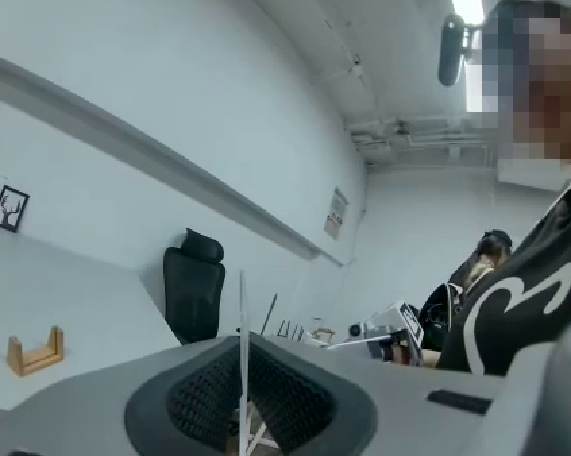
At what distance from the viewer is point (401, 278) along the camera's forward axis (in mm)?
2155

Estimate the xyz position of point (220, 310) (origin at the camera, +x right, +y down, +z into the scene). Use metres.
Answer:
(-0.472, 0.626, 1.391)

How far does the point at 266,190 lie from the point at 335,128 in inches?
50.86

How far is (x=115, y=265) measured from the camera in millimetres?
837

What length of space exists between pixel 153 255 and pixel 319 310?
1980 mm

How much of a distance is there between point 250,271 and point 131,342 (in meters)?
1.225

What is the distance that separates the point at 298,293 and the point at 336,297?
65.3 centimetres

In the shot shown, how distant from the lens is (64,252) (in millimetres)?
596

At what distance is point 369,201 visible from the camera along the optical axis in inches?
109.99

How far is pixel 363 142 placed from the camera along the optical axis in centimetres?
247.0

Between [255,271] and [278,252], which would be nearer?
[255,271]

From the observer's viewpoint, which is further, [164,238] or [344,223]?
[344,223]

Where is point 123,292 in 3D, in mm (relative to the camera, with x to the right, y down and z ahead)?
(-609, 243, 597)

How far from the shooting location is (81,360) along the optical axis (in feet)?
0.683

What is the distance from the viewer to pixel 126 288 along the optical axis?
64.7cm

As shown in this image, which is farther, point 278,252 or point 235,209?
point 278,252

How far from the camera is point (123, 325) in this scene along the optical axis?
0.401m
